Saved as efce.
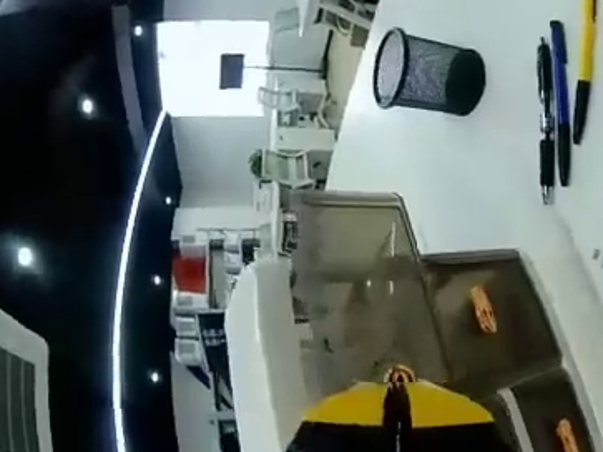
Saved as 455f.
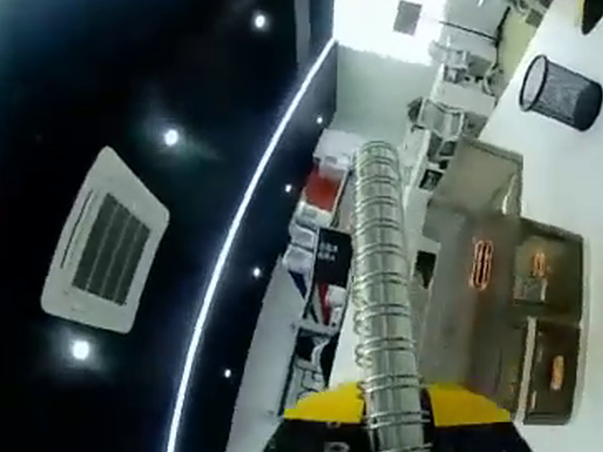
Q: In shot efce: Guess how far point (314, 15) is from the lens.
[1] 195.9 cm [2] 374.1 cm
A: 1
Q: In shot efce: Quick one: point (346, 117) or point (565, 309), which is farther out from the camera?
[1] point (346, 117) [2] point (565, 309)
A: 1
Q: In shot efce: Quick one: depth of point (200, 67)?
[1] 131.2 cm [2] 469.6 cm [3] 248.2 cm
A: 2
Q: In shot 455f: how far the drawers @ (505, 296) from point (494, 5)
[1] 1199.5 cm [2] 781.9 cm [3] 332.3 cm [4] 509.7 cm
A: 4
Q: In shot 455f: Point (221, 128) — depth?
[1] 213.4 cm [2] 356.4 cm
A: 2
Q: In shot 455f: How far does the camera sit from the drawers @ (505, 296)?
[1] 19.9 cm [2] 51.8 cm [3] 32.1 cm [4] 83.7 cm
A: 1
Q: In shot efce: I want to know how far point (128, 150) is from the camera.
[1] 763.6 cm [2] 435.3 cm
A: 2
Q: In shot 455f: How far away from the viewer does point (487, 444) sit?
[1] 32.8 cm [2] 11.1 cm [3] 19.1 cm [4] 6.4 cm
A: 4
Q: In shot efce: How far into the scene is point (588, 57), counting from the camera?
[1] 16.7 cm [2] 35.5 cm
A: 1
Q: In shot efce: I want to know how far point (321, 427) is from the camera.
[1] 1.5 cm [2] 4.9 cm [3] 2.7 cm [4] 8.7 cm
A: 4
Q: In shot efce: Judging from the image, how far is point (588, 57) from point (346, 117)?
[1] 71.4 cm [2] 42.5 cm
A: 1
